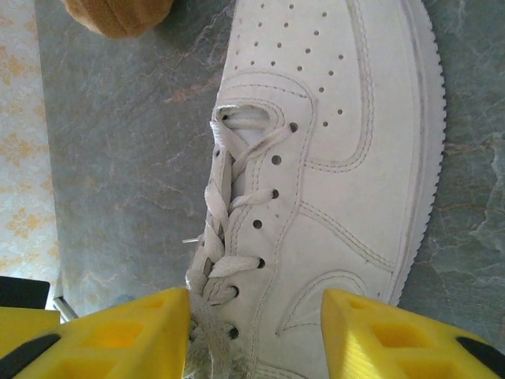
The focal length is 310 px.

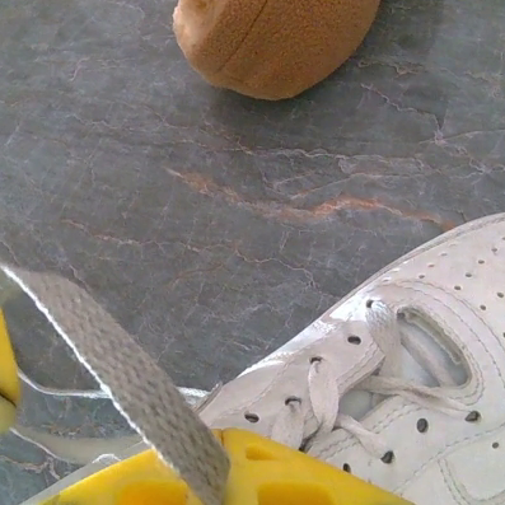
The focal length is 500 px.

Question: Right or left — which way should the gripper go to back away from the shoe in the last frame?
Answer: left

